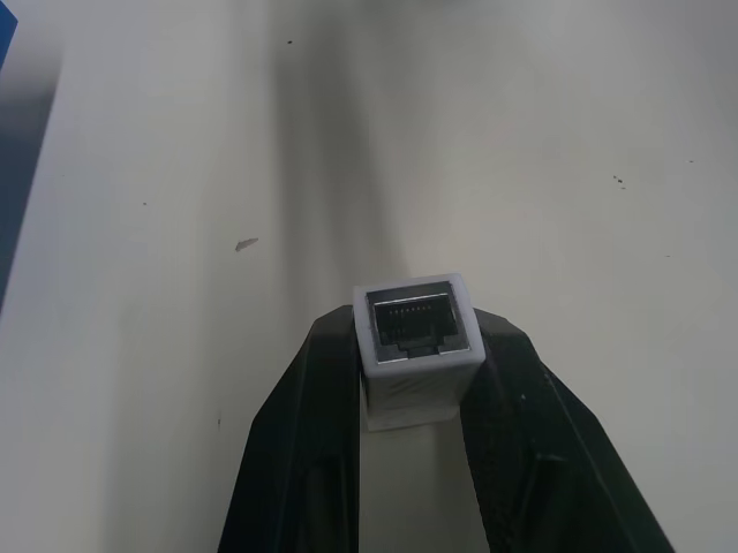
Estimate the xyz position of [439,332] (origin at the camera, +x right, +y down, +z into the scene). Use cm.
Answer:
(1.2, 0.9, 7.7)

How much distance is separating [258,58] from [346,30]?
3.3cm

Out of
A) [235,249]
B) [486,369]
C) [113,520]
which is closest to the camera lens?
[486,369]

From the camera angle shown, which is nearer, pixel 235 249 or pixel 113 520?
pixel 113 520

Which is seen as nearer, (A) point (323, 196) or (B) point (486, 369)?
(B) point (486, 369)

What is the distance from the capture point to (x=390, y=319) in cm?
7.9

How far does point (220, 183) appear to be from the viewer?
13.3 centimetres

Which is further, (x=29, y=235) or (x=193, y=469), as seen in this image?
(x=29, y=235)

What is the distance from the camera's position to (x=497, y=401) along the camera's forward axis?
6.8 cm

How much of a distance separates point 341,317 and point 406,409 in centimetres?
2.2

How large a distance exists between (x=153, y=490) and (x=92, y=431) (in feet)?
0.068

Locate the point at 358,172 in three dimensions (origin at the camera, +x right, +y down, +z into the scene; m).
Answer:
(-0.003, -0.031, 0.134)

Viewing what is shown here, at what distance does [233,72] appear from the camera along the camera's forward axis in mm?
154

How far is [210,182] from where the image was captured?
0.133 m

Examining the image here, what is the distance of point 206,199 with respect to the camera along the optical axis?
0.428 feet

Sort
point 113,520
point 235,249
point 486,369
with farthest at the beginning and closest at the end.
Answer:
point 235,249 > point 113,520 > point 486,369

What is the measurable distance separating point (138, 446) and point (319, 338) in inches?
2.19

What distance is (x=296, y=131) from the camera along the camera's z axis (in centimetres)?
14.2

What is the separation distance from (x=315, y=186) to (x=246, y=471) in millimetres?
90

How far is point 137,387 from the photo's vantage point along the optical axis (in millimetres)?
107

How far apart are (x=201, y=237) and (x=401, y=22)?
0.341 feet

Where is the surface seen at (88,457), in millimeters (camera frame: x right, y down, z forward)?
(-63, 40, 100)

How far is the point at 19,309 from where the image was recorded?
0.116m
